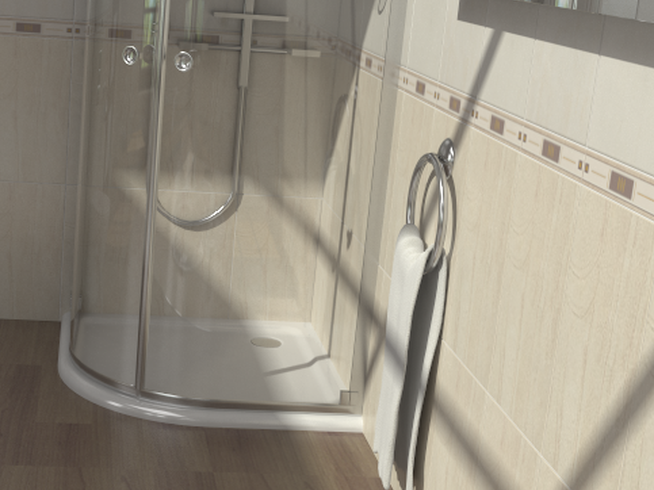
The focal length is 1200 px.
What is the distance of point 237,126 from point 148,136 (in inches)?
10.2

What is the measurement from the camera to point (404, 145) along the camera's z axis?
3.25 m

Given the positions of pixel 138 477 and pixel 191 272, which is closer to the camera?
pixel 138 477

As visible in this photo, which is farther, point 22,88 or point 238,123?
point 22,88

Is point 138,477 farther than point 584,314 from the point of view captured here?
Yes

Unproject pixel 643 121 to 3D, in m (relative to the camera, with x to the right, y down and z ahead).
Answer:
(0.48, -0.19, 1.91)

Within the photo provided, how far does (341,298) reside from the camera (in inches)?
137

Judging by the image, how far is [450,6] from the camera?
2905 mm

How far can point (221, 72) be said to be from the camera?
3247 mm

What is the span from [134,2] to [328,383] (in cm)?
123

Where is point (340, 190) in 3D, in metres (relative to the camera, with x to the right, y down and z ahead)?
(0.04, -0.15, 3.39)

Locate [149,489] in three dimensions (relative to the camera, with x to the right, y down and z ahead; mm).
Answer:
(-450, 621, 3036)

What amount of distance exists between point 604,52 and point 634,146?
21 cm

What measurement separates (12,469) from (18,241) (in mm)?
1254

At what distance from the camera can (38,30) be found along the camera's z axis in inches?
156

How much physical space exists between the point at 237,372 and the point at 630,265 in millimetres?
1734

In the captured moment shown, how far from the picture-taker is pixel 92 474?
3.08 meters

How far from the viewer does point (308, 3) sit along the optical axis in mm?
3238

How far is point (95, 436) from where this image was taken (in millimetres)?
3306

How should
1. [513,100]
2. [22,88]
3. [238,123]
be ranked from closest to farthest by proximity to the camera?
[513,100] < [238,123] < [22,88]

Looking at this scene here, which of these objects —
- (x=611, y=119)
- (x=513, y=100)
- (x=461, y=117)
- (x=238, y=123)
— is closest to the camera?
(x=611, y=119)

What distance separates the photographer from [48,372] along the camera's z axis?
12.2ft

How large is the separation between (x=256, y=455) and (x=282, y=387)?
0.86 ft
